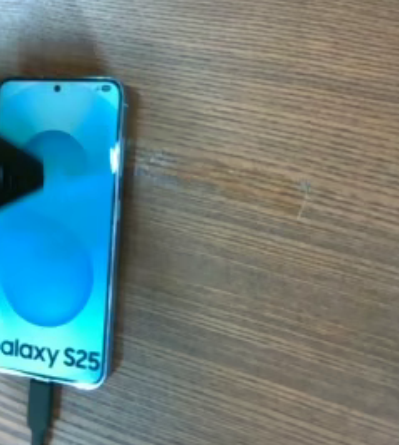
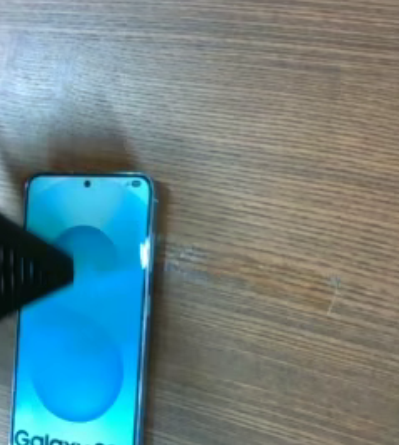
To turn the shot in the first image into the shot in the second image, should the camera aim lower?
no
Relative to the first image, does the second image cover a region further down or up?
up
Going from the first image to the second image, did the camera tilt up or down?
up
